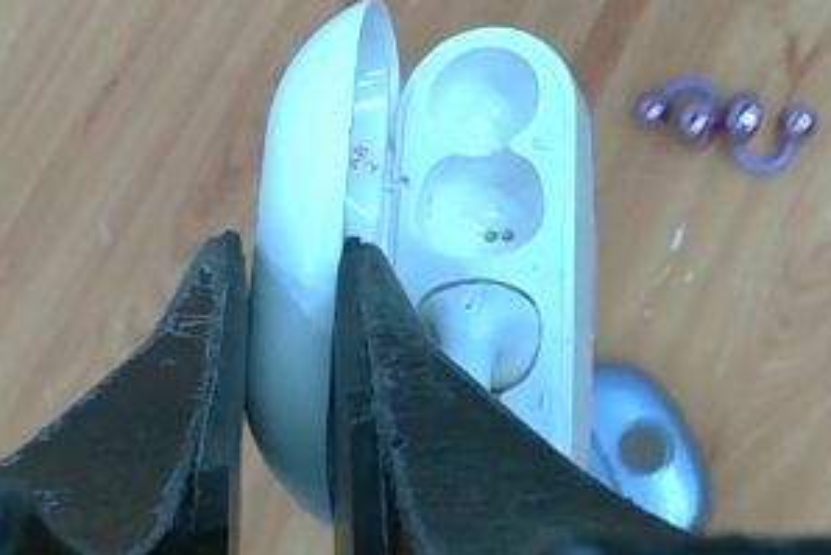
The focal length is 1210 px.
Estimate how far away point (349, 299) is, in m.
0.123
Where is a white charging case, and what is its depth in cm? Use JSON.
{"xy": [430, 165], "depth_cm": 15.6}
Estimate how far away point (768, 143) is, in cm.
41.1
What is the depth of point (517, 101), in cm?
15.6
